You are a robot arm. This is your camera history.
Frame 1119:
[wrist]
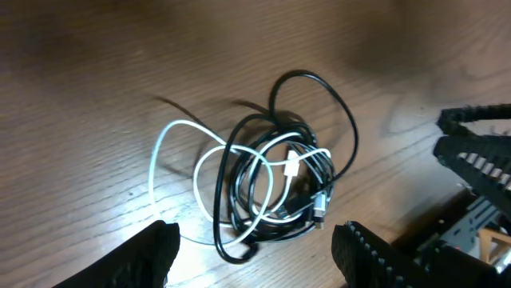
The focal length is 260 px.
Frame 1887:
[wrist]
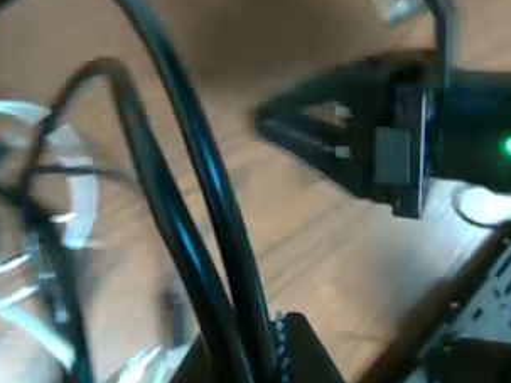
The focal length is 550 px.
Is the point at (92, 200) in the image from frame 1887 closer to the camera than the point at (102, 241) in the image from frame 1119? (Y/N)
N
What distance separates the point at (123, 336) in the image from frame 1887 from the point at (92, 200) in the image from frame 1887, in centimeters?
8.7 centimeters
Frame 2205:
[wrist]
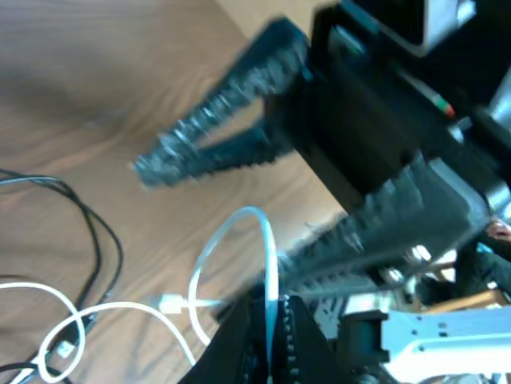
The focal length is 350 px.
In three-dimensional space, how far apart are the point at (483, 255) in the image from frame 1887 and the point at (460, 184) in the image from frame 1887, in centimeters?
7.4 centimeters
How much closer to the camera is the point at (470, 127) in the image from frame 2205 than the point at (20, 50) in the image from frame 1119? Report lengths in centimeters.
6.4 centimeters
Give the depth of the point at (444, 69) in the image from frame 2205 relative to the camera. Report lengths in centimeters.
10.7 centimeters
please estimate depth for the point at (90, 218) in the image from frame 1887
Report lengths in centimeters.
34.2 centimeters
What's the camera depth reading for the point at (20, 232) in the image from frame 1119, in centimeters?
17.9 centimeters
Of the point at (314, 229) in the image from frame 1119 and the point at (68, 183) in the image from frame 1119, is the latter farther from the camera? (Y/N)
N
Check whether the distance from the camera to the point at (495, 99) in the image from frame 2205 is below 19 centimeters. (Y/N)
Y
